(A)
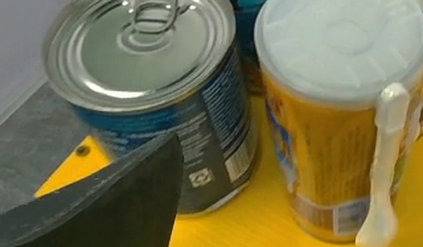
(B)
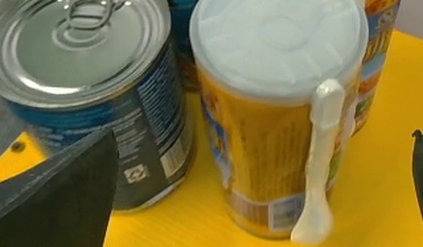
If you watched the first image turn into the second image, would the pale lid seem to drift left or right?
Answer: left
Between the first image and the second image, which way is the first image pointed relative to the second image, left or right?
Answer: left
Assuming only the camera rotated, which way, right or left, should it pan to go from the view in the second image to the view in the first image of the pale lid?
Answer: left
